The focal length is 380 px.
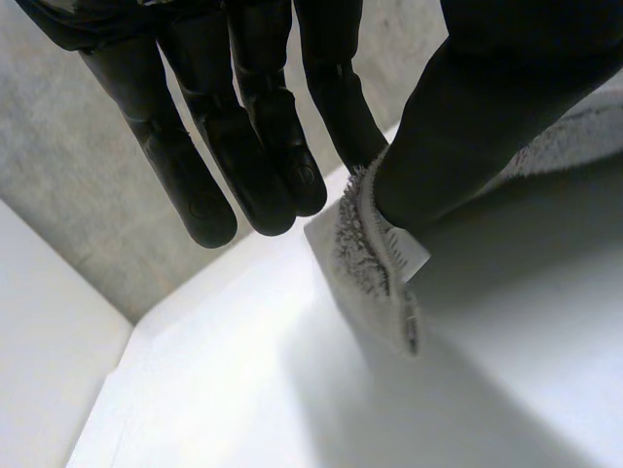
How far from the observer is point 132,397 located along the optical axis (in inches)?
15.65

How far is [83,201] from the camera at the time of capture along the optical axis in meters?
0.61

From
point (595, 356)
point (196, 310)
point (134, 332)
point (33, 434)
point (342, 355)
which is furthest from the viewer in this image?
point (134, 332)

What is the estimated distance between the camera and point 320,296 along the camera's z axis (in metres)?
0.34

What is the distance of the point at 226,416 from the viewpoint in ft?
0.89

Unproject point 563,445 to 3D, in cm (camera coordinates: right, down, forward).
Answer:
(9.7, 8.0, 14.7)

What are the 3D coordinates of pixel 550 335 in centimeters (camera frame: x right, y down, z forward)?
(11.5, 4.8, 18.3)

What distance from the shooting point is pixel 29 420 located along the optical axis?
368 millimetres

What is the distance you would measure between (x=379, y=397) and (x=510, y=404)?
0.07 meters

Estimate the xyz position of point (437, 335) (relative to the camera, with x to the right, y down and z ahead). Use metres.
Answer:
(0.073, 0.057, 0.221)

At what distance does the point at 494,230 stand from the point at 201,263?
528 mm

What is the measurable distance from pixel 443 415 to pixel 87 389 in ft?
1.46

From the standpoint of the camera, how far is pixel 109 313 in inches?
24.54

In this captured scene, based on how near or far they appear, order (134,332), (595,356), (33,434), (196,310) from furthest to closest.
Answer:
1. (134,332)
2. (196,310)
3. (33,434)
4. (595,356)

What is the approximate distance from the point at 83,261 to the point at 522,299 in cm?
65.6

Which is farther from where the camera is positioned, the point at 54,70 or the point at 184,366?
the point at 54,70

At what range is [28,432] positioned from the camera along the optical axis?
1.176 feet

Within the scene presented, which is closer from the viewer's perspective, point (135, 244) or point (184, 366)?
point (184, 366)

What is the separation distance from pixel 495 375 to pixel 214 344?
28.1 cm

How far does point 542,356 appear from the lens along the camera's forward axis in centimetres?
17.8

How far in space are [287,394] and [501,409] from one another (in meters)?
0.14

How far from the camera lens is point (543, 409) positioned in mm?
160

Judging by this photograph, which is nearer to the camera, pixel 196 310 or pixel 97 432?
pixel 97 432
